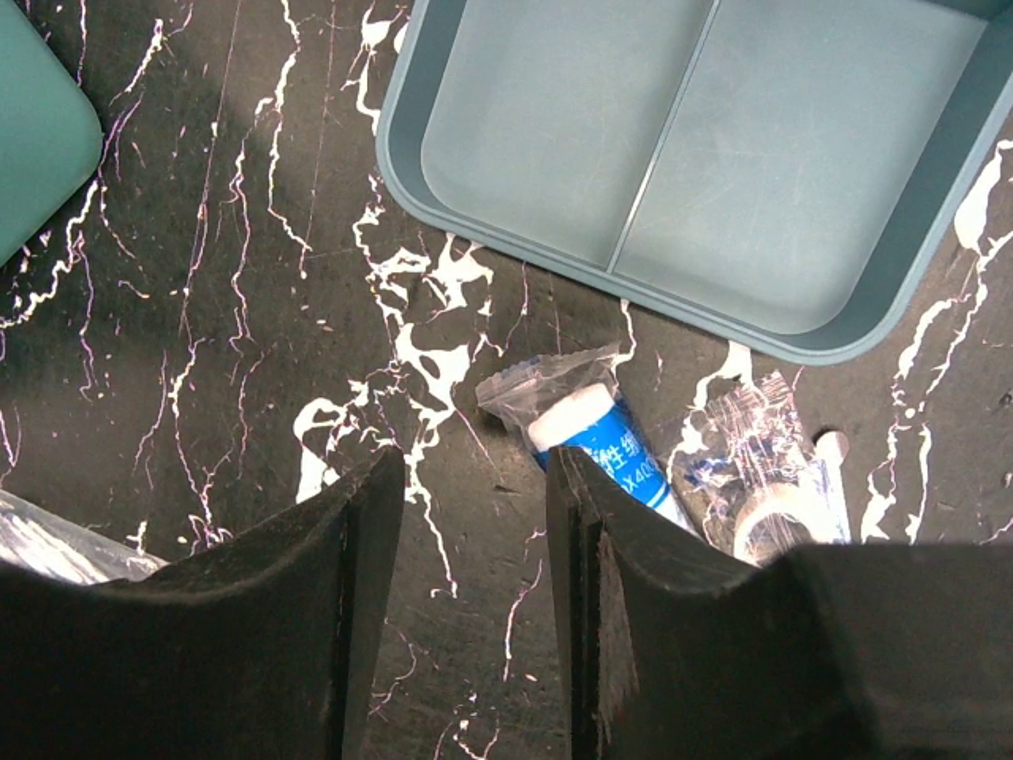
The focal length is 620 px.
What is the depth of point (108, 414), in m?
0.25
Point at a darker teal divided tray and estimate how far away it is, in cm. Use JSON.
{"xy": [747, 167], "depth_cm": 19.0}
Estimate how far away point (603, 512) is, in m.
0.10
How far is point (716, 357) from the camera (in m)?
0.20
